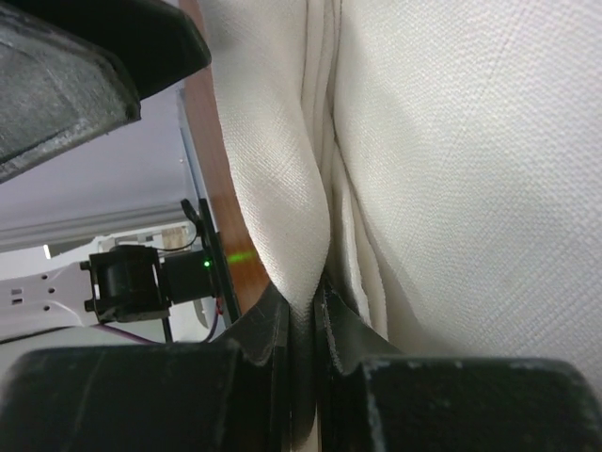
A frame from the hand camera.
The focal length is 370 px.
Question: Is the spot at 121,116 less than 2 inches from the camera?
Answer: No.

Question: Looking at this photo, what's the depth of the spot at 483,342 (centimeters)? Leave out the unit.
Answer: 8.0

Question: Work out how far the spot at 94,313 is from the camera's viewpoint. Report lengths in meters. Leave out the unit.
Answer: 0.407

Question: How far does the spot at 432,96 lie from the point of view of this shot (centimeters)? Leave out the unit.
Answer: 7.9

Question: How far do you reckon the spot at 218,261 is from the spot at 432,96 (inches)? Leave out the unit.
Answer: 16.6

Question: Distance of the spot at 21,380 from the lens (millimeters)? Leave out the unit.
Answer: 32

